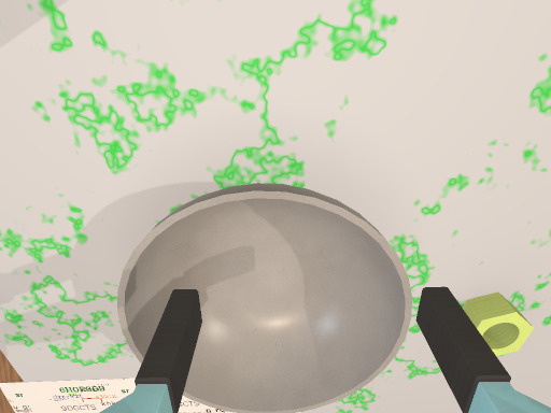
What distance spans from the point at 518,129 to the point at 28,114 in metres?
0.23

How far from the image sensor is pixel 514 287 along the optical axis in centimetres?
20.5

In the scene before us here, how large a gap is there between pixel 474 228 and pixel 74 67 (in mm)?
210

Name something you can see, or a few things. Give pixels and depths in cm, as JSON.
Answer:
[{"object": "bowl", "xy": [271, 297], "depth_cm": 20.2}, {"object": "nut", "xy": [494, 313], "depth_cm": 19.4}]

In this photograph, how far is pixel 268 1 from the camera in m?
0.14

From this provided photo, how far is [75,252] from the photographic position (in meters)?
0.19

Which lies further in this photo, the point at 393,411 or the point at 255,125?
the point at 393,411

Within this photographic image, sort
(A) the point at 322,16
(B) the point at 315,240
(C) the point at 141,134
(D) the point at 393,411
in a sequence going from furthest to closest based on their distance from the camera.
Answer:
(D) the point at 393,411 → (B) the point at 315,240 → (C) the point at 141,134 → (A) the point at 322,16

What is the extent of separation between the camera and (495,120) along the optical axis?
16.1 cm

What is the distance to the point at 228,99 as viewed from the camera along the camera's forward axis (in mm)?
156

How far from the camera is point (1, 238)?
18.8cm

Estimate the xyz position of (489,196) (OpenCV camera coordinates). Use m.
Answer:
(0.110, -0.005, 0.178)

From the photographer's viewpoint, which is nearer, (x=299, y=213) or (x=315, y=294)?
(x=299, y=213)

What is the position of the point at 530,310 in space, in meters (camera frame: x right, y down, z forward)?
(0.156, 0.064, 0.213)

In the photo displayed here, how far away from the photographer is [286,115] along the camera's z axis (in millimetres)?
160

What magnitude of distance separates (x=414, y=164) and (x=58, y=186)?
0.585ft

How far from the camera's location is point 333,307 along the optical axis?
19.6 centimetres

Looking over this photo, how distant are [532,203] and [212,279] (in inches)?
6.89
